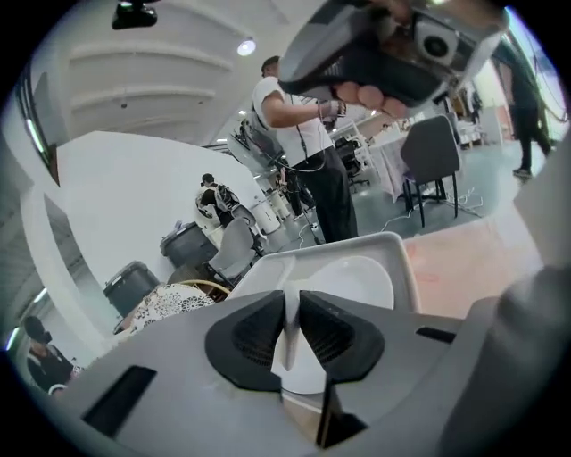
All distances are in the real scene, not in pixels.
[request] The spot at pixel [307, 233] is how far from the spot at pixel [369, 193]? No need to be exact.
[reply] About 4ft.
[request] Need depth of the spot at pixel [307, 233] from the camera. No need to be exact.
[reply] About 7ft.
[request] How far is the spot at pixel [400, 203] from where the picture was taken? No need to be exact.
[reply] About 4ft.
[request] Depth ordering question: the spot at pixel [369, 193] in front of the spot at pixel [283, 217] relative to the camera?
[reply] Yes.
